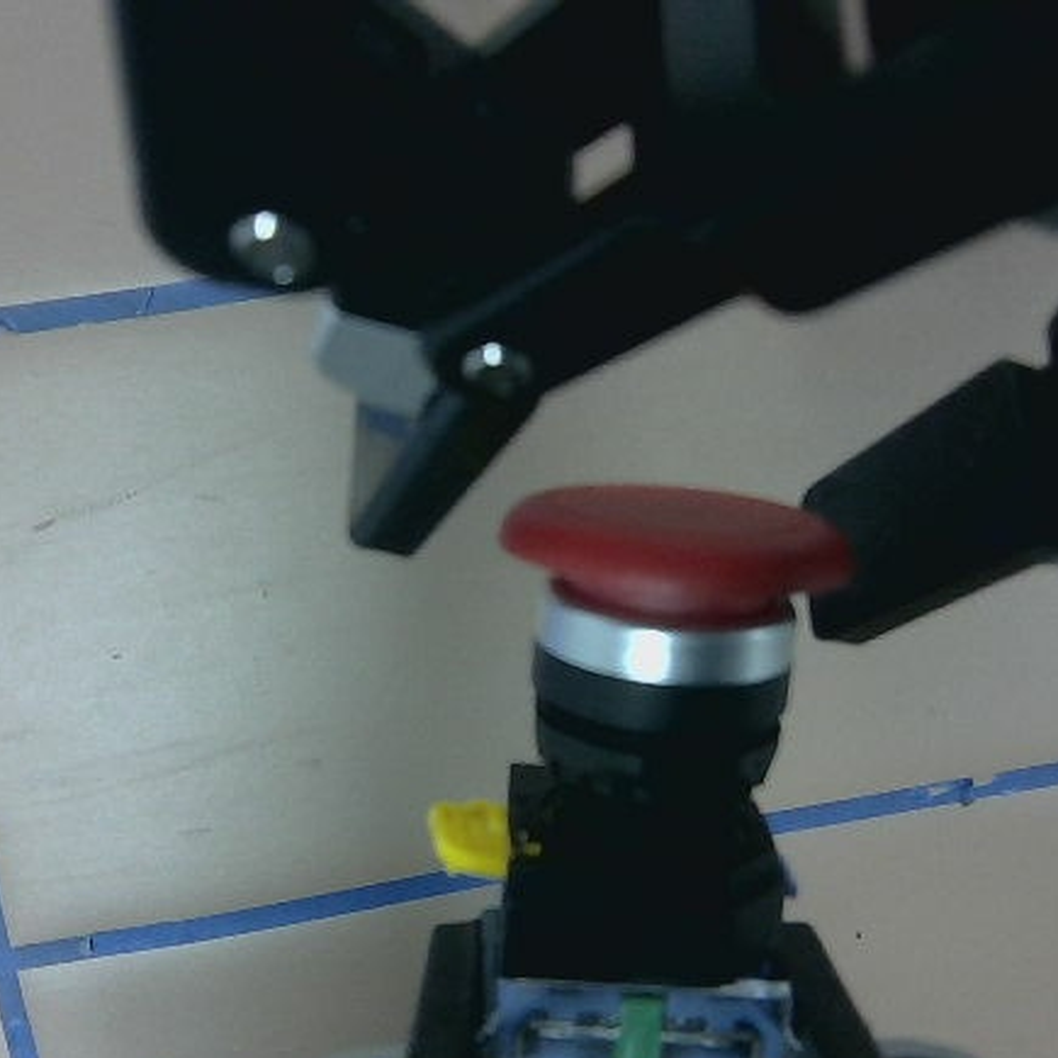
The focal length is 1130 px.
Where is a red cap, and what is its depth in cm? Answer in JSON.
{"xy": [679, 558], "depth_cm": 13.1}
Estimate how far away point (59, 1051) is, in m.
0.45
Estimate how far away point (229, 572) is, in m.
0.42
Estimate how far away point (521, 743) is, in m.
0.44
